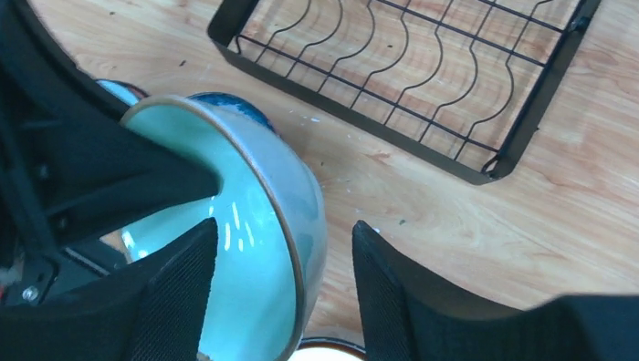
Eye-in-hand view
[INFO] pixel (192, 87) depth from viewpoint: 41.8 centimetres
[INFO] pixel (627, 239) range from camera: 36.2 centimetres
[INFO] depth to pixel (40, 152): 14.5 centimetres
